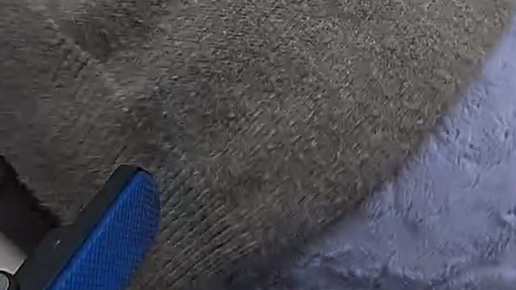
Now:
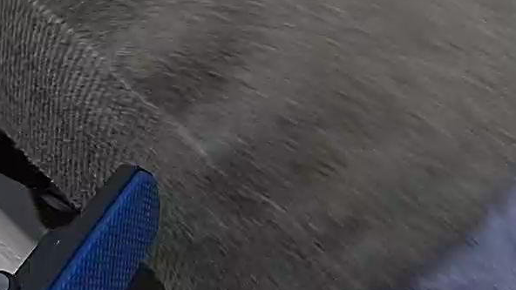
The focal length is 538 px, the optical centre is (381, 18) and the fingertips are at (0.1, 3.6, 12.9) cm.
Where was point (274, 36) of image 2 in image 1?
out of view
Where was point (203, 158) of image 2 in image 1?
[119, 102]
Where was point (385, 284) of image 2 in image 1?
[275, 241]
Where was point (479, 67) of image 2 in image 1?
[389, 38]
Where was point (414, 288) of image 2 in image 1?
[303, 251]
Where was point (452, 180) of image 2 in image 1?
[349, 145]
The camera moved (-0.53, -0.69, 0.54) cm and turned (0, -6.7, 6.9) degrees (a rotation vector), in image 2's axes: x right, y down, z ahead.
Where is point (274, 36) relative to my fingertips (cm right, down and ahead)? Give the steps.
In image 1: out of view, so can't triangulate
Depth by eye ≈ 12.4 cm
Right of the camera = (x - centre x) · depth / focal length = (274 - 381) · 12.4 / 538 = -2.5 cm
Down from the camera = (y - centre y) · depth / focal length = (36 - 18) · 12.4 / 538 = 0.4 cm
Offset = (right, down, depth) - fingertips = (-2.5, 0.4, 12.4) - (0.1, 3.6, 12.9) = (-2.6, -3.2, -0.5) cm
If I closed now, would that point be between the fingertips? no
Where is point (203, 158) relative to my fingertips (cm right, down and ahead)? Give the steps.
In image 1: (119, 102)
Lens distortion: too large to triangulate
Depth by eye ≈ 12.2 cm
Right of the camera ≈ -4.3 cm
Down from the camera ≈ 3.4 cm
Offset = (right, down, depth) - fingertips = (-4.3, 3.4, 12.2) - (0.1, 3.6, 12.9) = (-4.4, -0.2, -0.7) cm
If I closed now, would that point be between the fingertips? maybe
